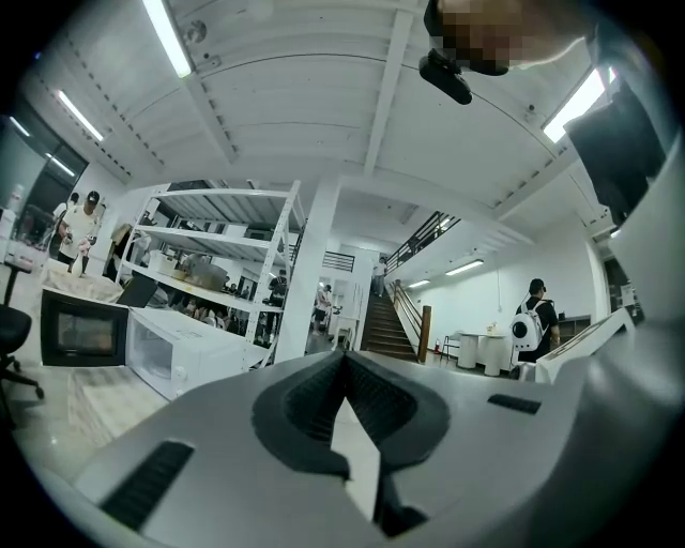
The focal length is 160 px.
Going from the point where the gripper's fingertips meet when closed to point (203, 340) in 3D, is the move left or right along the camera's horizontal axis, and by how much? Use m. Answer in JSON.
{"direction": "left", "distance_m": 0.445}

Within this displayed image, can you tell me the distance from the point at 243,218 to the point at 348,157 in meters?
1.398

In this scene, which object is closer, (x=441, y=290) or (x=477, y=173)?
(x=477, y=173)

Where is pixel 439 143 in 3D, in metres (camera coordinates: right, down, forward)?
(0.983, -1.337, 1.250)

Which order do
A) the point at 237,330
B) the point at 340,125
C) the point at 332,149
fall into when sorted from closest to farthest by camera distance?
the point at 340,125 → the point at 332,149 → the point at 237,330

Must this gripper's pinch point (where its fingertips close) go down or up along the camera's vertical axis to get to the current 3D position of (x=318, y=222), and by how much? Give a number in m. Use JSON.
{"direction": "up", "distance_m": 0.561}

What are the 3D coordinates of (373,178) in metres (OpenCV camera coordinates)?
(0.345, -1.117, 1.708)

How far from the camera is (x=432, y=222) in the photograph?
162.33 inches

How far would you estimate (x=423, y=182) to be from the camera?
1.776 metres

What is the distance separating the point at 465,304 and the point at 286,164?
465.9 centimetres

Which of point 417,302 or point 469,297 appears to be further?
point 417,302

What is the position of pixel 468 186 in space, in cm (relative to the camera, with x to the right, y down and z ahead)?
(160.5, -112.7, 163.2)

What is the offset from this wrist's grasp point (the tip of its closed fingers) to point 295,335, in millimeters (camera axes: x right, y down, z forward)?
(-404, 461, 1171)

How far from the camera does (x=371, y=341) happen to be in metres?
3.372

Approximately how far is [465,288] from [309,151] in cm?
441.3

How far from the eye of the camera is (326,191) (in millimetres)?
1623

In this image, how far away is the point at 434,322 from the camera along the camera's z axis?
4443mm

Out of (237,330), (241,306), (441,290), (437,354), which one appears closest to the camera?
(241,306)

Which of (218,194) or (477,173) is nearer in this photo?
(218,194)

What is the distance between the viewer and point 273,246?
978 mm

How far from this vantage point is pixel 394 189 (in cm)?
175.7

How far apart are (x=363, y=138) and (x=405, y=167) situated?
593 mm

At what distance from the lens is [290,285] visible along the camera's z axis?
135.9cm

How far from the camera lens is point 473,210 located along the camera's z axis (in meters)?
1.758

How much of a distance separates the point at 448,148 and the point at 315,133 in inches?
56.50

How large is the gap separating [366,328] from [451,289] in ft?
9.163

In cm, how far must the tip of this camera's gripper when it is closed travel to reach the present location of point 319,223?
153.5
